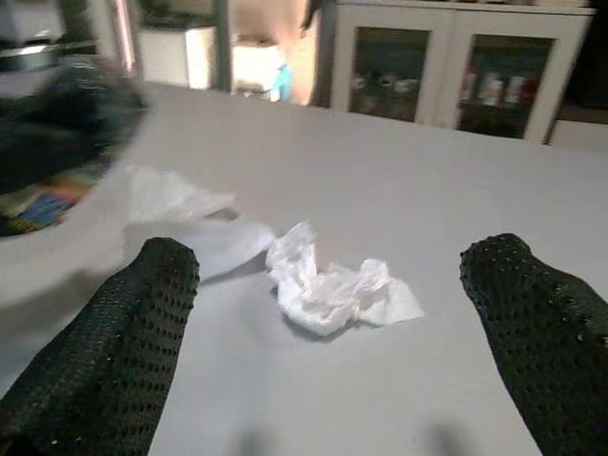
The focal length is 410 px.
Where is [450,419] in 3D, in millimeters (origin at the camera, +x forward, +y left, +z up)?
(176, -64, -83)

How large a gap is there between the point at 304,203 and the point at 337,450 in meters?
0.221

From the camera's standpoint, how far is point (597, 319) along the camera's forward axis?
64 millimetres

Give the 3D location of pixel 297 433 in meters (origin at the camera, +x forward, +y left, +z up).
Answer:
(0.167, 0.003, -0.085)

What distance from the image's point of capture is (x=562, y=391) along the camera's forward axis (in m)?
0.068

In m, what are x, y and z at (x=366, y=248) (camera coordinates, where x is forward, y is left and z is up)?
(0.291, -0.045, -0.015)

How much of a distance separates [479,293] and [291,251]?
0.166 metres

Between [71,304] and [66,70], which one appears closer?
[66,70]

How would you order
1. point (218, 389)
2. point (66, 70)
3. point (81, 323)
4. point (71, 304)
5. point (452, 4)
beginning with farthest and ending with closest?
1. point (452, 4)
2. point (71, 304)
3. point (218, 389)
4. point (66, 70)
5. point (81, 323)

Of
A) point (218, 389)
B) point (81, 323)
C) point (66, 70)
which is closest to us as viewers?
point (81, 323)

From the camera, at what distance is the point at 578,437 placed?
0.065m

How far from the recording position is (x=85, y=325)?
0.066m

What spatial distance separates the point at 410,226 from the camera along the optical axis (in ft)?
1.064

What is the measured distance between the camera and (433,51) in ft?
3.582

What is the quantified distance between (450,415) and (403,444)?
0.090ft

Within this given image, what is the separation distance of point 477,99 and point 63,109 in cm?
120.8

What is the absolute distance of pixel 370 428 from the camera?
171 mm

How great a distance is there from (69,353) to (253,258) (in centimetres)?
21.5

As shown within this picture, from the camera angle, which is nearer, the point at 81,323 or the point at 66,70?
the point at 81,323

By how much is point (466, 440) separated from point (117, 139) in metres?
0.194

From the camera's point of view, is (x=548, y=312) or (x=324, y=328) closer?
(x=548, y=312)

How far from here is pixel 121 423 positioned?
65 millimetres

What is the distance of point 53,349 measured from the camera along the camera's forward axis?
62mm
